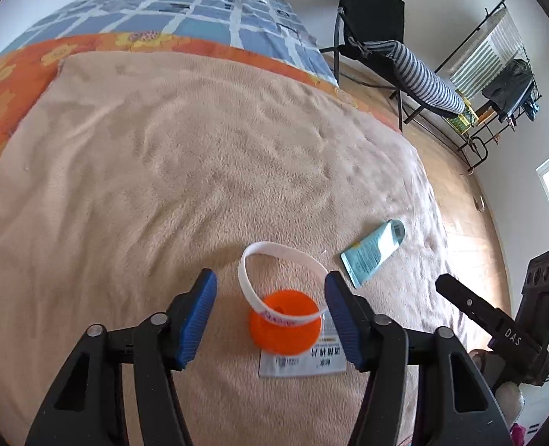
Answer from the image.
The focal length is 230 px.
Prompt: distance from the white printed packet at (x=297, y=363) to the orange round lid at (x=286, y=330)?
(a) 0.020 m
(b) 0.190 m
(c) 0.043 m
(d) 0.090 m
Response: c

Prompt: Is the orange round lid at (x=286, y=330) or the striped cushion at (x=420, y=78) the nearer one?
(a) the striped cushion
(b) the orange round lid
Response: b

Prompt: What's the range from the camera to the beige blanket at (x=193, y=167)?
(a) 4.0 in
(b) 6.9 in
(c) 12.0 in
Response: b

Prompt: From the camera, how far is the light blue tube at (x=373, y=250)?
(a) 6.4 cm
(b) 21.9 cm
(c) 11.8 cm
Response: b

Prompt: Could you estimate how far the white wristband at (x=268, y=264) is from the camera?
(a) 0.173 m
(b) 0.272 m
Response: a

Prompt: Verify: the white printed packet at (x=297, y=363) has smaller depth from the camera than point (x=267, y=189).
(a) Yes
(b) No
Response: a

